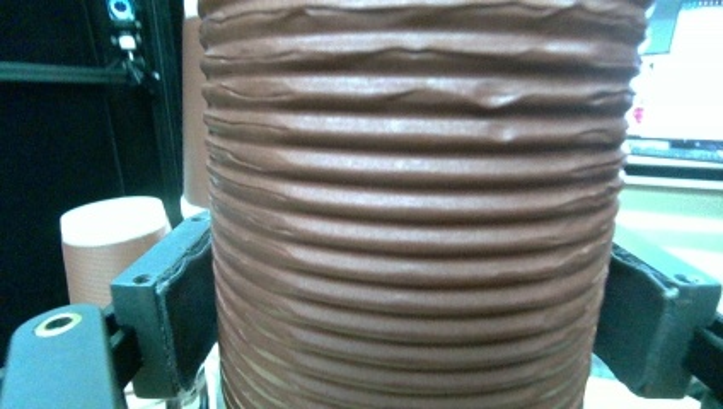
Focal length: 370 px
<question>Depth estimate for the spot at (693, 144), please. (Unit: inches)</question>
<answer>58.7 inches</answer>
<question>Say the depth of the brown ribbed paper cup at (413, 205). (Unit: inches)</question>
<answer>1.9 inches</answer>
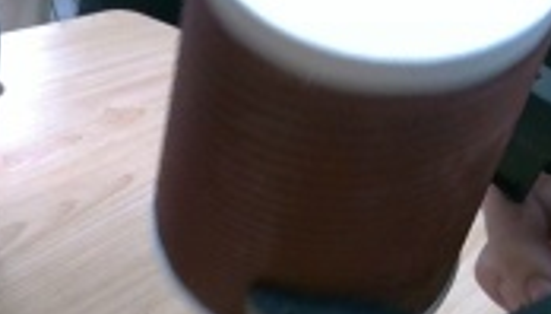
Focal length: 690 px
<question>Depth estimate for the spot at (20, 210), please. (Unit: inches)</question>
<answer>14.1 inches</answer>
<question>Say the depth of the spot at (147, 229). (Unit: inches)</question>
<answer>14.5 inches</answer>
